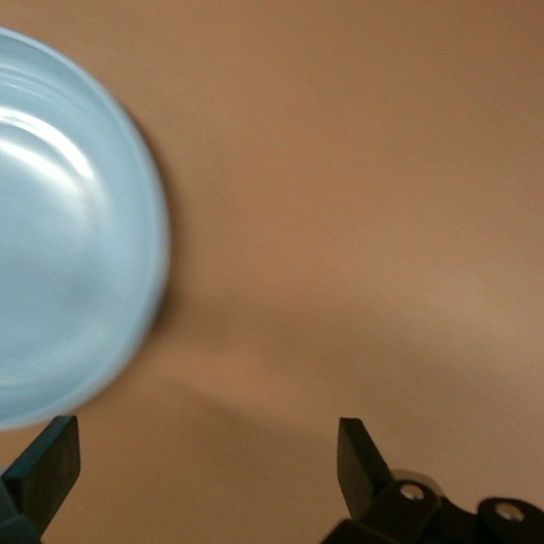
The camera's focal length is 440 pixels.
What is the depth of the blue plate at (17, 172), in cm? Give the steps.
Physical size ≈ 18.7 cm
Edges: (19, 35), (19, 425)
Size in the image = 425 − 35 = 390 px
Depth = focal length × physical size / size in the image = 440 × 18.7 / 390 = 21.1 cm
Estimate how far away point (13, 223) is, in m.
0.23
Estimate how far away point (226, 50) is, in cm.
22.8
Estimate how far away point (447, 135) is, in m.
0.23
